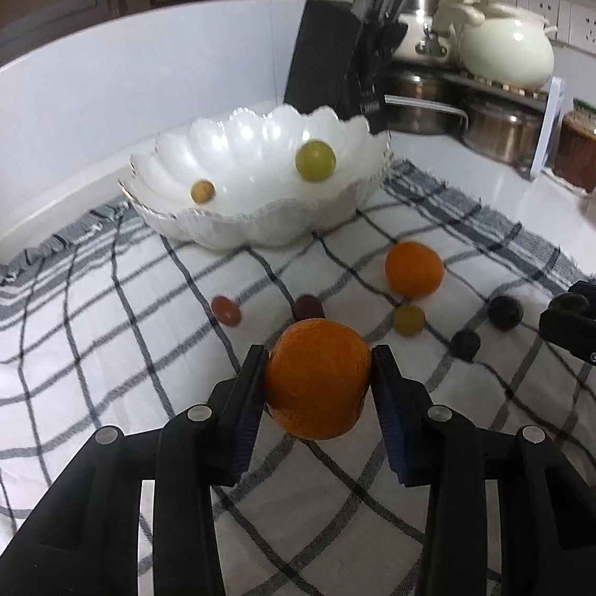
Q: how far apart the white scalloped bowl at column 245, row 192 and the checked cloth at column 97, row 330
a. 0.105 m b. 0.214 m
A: b.
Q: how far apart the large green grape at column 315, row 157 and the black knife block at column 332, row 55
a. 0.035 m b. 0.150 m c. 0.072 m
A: b.
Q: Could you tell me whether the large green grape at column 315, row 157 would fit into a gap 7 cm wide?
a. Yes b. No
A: a.
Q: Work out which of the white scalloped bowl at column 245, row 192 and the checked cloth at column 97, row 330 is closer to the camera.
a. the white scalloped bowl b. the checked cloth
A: b.
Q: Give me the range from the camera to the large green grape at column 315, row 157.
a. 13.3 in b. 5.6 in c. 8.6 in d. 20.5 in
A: a.
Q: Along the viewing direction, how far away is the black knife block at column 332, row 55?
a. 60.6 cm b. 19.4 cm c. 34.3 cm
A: c.
